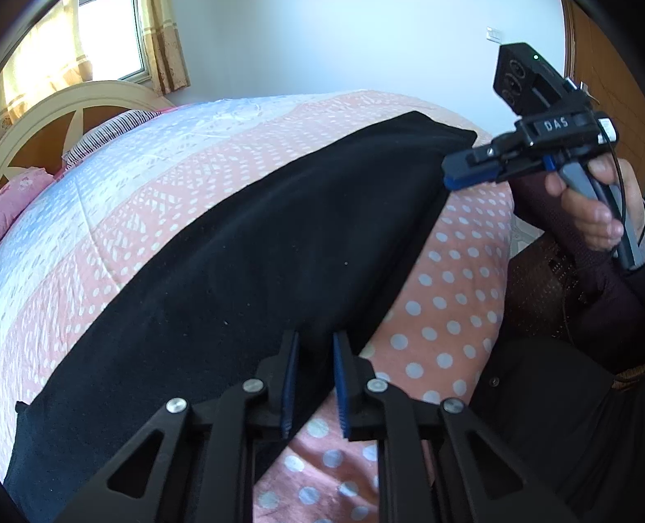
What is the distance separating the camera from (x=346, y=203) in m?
0.185

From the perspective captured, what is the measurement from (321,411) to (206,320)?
0.254 ft

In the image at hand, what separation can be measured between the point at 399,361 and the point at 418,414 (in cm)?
6.3

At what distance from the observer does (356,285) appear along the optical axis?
138 millimetres

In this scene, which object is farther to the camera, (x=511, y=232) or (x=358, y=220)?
(x=511, y=232)

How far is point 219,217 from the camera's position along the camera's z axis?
182mm

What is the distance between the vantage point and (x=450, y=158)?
15.9 centimetres

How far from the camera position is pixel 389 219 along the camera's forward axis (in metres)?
0.176

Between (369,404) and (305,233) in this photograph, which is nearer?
(369,404)

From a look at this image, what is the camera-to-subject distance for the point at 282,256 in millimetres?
154

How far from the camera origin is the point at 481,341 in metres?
0.134

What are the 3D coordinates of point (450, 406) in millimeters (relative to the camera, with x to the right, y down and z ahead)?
(40, 44, 61)

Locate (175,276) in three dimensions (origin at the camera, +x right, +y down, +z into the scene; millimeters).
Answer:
(-95, 9, 143)

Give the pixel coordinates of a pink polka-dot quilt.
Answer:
(445, 307)

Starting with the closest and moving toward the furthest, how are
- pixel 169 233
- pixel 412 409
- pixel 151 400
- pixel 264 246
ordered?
pixel 412 409 < pixel 151 400 < pixel 264 246 < pixel 169 233

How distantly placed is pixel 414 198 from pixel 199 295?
177 millimetres

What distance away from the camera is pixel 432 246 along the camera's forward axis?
0.599ft

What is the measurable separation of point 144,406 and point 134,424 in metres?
0.013

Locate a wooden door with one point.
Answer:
(601, 77)
